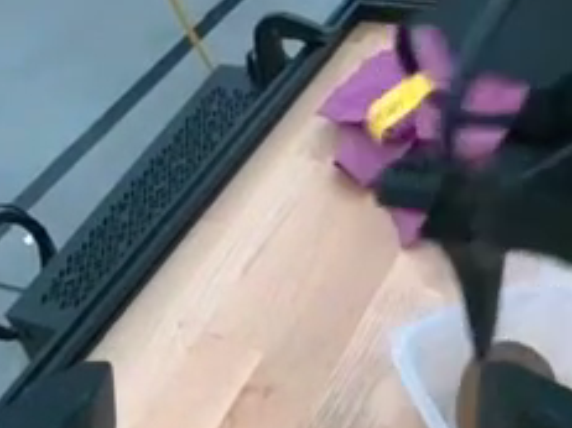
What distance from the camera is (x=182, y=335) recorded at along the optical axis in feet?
1.765

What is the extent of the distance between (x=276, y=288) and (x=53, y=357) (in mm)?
159

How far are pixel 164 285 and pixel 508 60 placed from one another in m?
0.359

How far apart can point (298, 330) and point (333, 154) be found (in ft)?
0.628

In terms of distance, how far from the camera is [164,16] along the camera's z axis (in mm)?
2791

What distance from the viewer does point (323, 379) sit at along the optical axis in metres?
0.498

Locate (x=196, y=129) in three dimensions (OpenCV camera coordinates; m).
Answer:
(-0.133, -0.122, 1.178)

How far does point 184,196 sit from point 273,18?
241 millimetres

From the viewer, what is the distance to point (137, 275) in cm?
57.5

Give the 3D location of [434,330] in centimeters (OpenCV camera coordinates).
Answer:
(8.2, 6.6, 45.5)

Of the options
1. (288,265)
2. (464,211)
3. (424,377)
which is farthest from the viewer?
(288,265)

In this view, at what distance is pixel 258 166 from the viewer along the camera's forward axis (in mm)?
669

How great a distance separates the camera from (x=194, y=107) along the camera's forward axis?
1225 millimetres

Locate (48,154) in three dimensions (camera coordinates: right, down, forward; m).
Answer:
(-0.678, -0.167, 2.247)

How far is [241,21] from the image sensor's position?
271.3 centimetres

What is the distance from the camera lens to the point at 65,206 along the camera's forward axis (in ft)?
6.746

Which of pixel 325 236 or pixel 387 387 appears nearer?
pixel 387 387

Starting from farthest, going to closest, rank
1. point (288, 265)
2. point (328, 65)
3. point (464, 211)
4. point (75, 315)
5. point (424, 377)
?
point (328, 65) > point (288, 265) > point (75, 315) > point (424, 377) > point (464, 211)

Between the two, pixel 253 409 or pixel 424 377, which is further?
pixel 253 409

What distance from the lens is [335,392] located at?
19.22 inches

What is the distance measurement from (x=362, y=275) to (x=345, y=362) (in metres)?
0.077

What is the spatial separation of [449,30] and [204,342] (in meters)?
0.308

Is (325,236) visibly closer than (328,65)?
Yes
